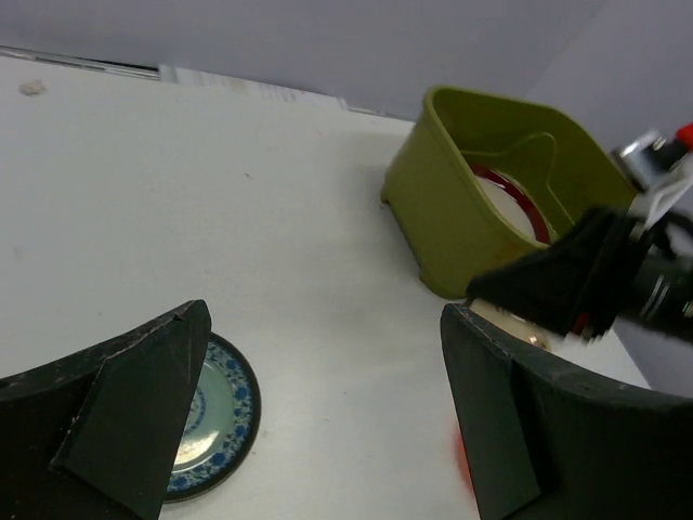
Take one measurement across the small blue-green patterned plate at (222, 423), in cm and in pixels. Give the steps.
Real size ≈ 12.0 cm
Edges: (202, 492), (241, 356)
Size in the image = √((241 - 202)² + (492 - 356)²) = 141 px
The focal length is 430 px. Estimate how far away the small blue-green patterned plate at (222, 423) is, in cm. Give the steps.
Distance = focal length · real size / size in the image = 430 · 12.0 / 141 = 36.6 cm
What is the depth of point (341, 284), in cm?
53.6
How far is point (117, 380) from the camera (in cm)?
9.1
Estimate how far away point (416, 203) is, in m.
0.583
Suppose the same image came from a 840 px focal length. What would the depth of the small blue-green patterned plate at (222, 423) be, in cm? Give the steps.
Distance = focal length · real size / size in the image = 840 · 12.0 / 141 = 71.5 cm
